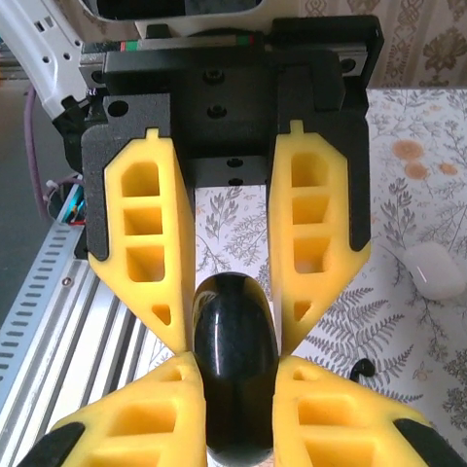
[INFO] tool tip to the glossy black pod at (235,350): 15 millimeters.
